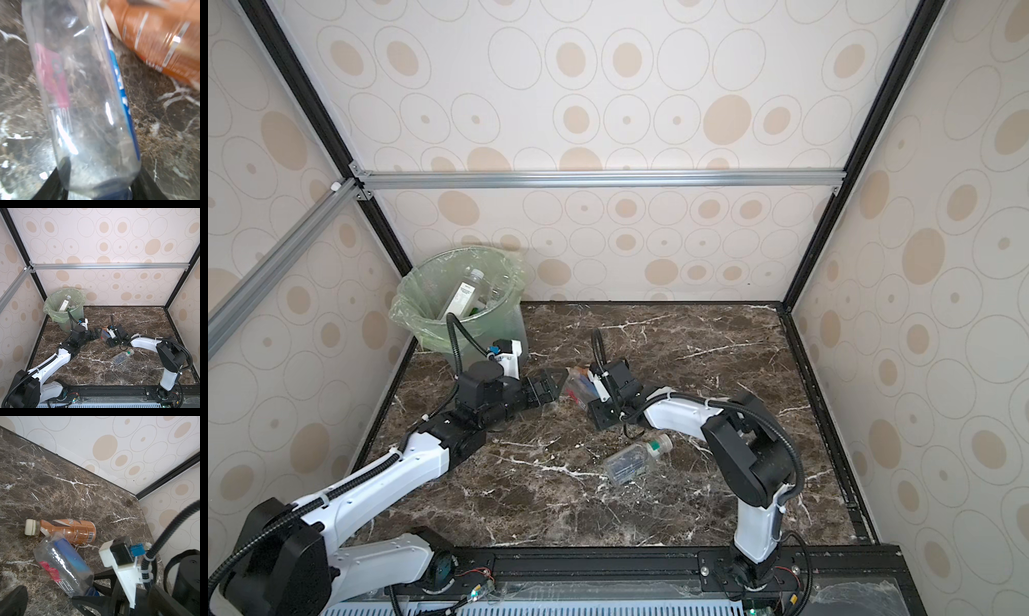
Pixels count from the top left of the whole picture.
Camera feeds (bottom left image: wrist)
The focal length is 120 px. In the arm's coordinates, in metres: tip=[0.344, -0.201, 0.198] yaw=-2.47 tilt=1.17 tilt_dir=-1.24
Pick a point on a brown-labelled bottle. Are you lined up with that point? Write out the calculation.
Brown-labelled bottle: pixel (69, 530)
Going straight down, the gripper lands at: (20, 604)
Gap right in the image ~ 0.052 m
Gap up in the image ~ 0.131 m
Image right, in the arm's axes = (cos(yaw), sin(yaw)) = (cos(-2.47), sin(-2.47)) = (-0.783, -0.622)
Image up, in the arm's axes = (-sin(yaw), cos(yaw)) = (0.622, -0.783)
Move = gap right * image right + gap up * image up = 0.052 * (-0.783, -0.622) + 0.131 * (0.622, -0.783) = (0.041, -0.135) m
Target = tip + move = (0.344, -0.201) + (0.041, -0.135) = (0.385, -0.336) m
Length of the move = sqrt(0.041**2 + (-0.135)**2) = 0.141 m
Lined up (within 0.02 m)? 0.141 >= 0.02, so no
